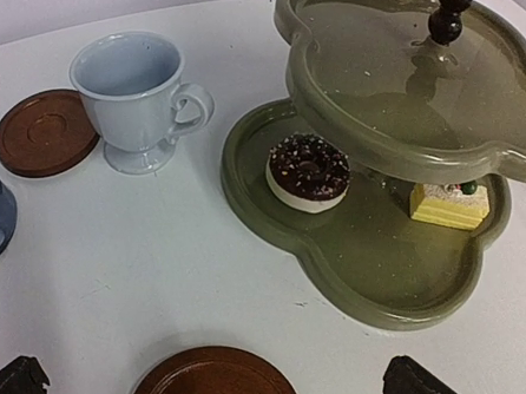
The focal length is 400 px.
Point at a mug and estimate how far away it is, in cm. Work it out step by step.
Location: (124, 73)
Opposite edges: (117, 34), (171, 156)
Span in pixels = √((171 − 117)² + (156 − 34)²) = 133 px
Physical span ≈ 11.5 cm
Distance = focal length × physical span / span in pixels = 400 × 11.5 / 133 = 34.6 cm
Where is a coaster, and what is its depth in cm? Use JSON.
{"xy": [45, 135], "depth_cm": 36.0}
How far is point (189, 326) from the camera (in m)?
0.262
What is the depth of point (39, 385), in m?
0.092
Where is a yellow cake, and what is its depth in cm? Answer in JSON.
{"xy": [444, 205], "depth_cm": 29.3}
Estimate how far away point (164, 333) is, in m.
0.258
